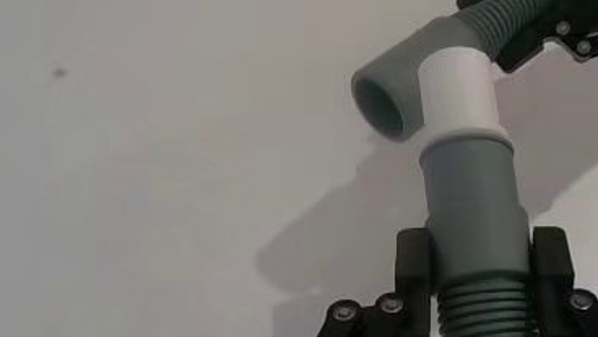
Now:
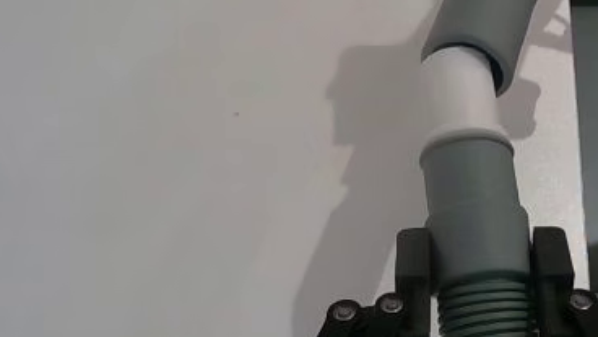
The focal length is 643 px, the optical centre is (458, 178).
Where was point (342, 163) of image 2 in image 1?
hidden
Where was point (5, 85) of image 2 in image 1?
[208, 31]
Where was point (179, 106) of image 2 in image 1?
[343, 73]
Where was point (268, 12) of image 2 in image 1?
[434, 8]
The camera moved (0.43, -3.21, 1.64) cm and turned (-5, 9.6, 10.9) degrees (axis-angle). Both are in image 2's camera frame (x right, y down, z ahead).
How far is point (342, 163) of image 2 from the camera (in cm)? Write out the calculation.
In image 1: hidden, so can't triangulate
Depth by eye ~ 30.2 cm
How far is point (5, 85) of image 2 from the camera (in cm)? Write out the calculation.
In image 1: (208, 31)
Lens distortion: too large to triangulate
Depth by eye ~ 28.8 cm
